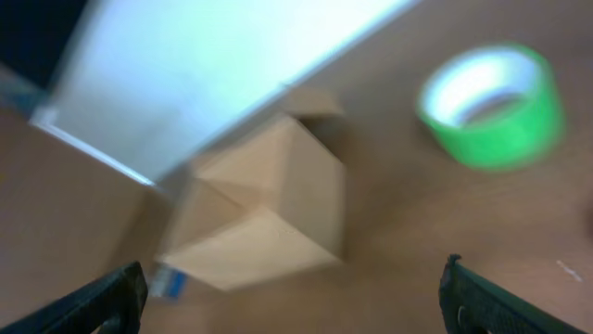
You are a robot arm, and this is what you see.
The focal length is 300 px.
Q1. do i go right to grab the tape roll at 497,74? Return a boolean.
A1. True

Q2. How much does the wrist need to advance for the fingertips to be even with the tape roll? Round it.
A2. About 20 cm.

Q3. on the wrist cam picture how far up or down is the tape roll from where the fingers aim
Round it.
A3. Up: 3 cm.

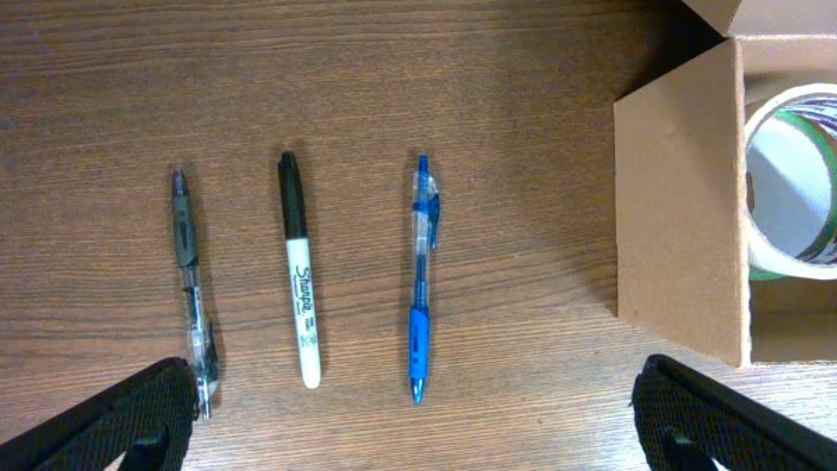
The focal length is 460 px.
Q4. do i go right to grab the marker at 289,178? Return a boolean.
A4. False

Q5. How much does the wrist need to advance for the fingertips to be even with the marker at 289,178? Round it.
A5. About 17 cm.

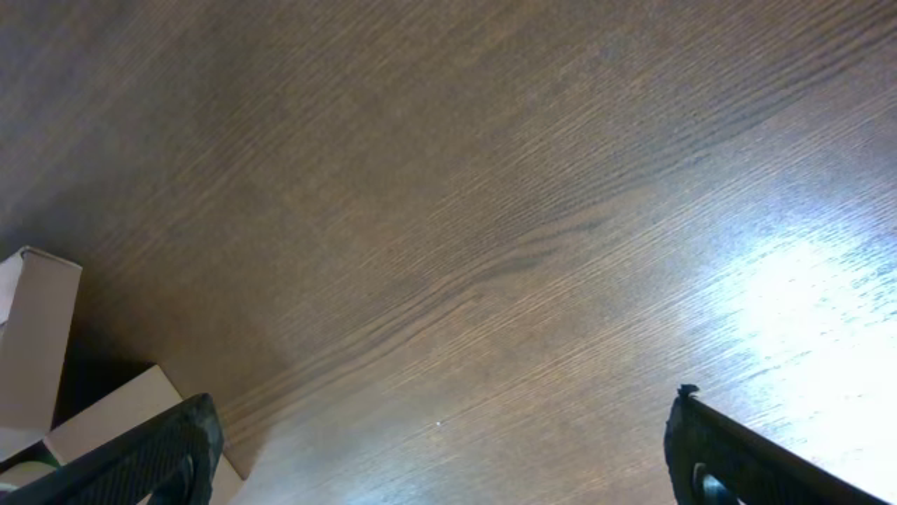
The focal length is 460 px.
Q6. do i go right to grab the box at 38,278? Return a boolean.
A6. False

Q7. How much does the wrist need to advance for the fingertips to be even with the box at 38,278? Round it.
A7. About 23 cm.

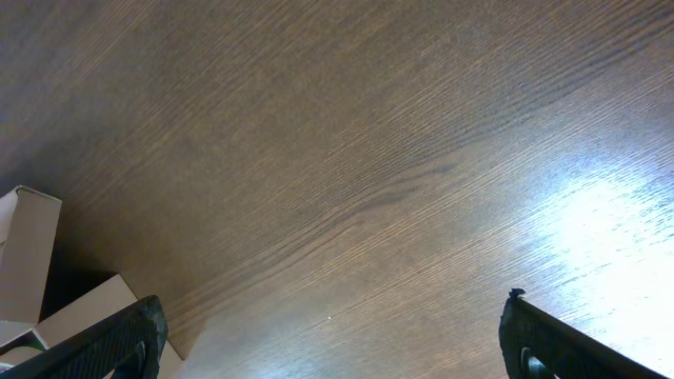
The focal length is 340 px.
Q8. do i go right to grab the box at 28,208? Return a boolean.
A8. False

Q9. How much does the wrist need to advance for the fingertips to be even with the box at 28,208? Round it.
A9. About 23 cm.

